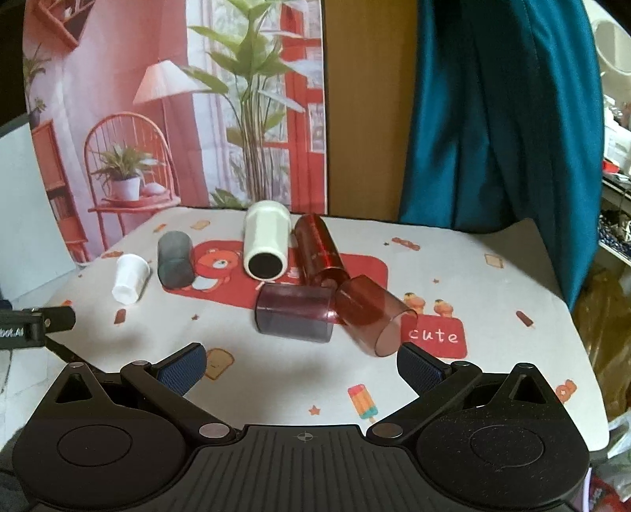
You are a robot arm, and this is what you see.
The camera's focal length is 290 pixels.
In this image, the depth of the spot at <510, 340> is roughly thirty-four centimetres.
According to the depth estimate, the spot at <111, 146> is eighty centimetres from the camera.
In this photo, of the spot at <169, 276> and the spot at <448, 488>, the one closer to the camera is the spot at <448, 488>.
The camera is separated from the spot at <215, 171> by eighty-seven centimetres.
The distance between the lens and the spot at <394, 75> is fifty centimetres.
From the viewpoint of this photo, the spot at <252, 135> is seventy-eight centimetres away.
